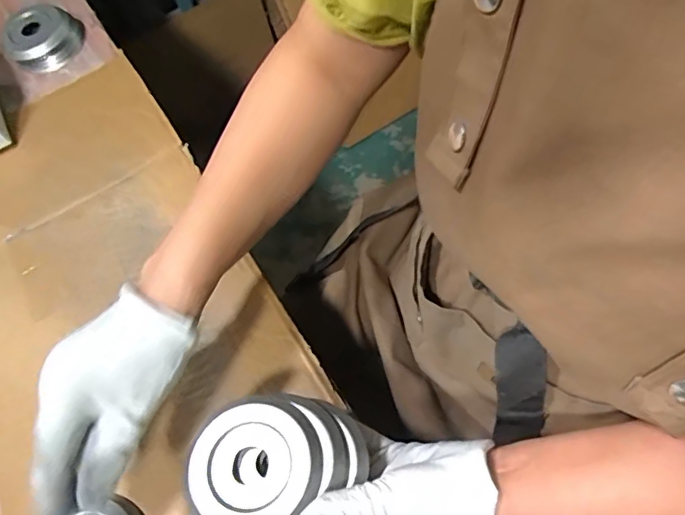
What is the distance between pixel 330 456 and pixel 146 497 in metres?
0.161

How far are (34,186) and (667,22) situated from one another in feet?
1.928

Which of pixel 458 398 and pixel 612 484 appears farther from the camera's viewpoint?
pixel 458 398

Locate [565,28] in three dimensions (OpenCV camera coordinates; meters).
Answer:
(0.082, -0.083, 0.192)

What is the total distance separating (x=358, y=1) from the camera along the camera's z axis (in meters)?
0.298

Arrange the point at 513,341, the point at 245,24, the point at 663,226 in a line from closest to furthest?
the point at 663,226
the point at 513,341
the point at 245,24

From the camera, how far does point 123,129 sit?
0.578 m

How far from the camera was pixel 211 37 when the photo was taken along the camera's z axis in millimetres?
1312

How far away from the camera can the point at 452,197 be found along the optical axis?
28.2cm

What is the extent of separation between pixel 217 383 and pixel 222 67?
1123 mm

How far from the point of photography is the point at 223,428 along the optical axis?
323 mm

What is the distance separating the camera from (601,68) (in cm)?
18.4

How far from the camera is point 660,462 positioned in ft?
0.914

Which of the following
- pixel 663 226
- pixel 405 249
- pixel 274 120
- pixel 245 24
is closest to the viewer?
pixel 663 226

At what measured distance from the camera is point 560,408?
14.04 inches

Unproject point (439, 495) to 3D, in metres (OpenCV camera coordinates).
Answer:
(0.056, 0.138, 0.293)

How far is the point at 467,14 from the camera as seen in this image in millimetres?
239

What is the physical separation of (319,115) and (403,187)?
169 millimetres

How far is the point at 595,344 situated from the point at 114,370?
0.262 meters

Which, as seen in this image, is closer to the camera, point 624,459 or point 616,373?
point 616,373

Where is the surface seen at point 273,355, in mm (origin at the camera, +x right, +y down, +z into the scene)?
(-56, 81, 422)

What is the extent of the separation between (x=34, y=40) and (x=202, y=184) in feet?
1.454

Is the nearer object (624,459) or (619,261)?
(619,261)
